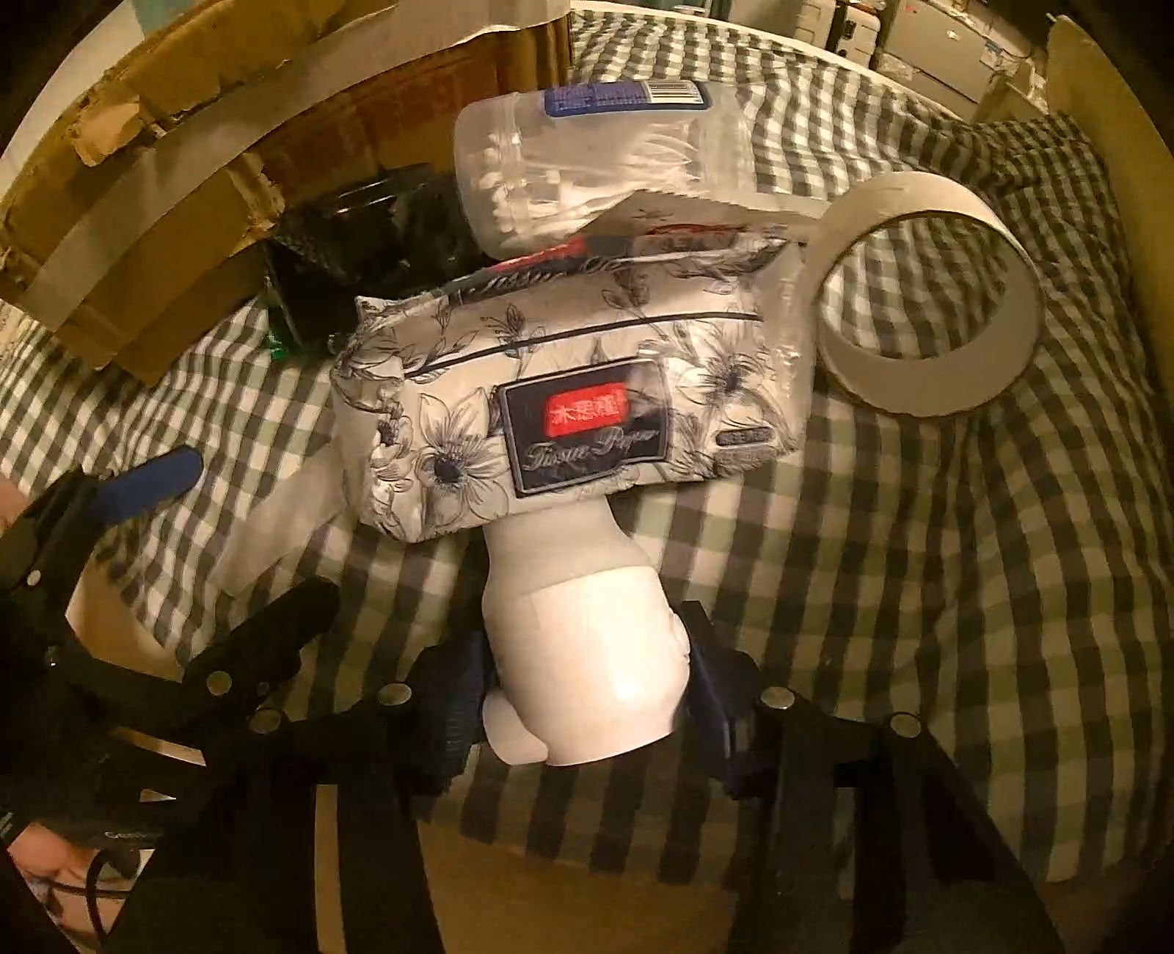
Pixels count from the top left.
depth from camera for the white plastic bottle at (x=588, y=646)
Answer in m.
Somewhere near 0.081 metres.
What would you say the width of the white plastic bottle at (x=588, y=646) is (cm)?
I'd estimate 4.2 centimetres.
